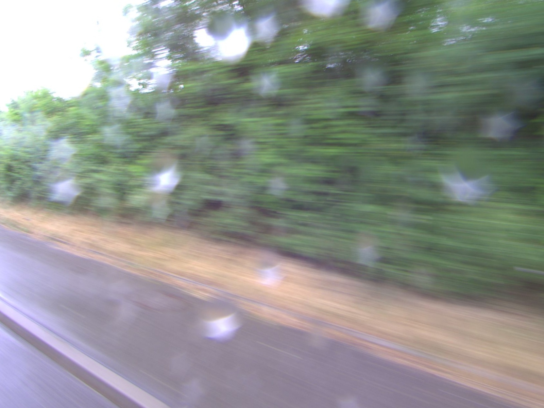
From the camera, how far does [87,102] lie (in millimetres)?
10691

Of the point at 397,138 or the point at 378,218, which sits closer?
the point at 397,138

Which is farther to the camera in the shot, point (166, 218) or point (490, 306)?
point (166, 218)

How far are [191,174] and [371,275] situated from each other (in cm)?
391

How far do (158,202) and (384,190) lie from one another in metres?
4.40

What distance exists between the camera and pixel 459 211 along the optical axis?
4.30 m

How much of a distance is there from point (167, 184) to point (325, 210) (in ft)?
11.7

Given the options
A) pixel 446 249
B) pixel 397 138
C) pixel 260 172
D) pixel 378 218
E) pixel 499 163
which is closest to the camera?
pixel 499 163

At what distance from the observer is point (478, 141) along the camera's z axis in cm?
435

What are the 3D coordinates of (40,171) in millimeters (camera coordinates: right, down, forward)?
(-6941, -942, 9958)

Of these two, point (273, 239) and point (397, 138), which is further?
point (273, 239)

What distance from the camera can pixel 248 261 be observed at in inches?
223

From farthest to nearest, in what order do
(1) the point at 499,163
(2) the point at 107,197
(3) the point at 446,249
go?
(2) the point at 107,197, (3) the point at 446,249, (1) the point at 499,163

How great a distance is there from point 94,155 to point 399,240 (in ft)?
26.3

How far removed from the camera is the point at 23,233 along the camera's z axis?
860 cm

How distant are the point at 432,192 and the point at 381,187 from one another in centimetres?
64

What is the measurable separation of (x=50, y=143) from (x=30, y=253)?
496 cm

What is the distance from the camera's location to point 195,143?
6.65 meters

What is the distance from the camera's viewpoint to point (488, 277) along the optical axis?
4061mm

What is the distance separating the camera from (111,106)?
7832 mm

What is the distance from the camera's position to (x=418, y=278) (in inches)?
173

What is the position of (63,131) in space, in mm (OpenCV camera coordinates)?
(-6238, -2084, 9961)

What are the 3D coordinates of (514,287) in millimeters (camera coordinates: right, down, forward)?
(2914, 970, 4069)
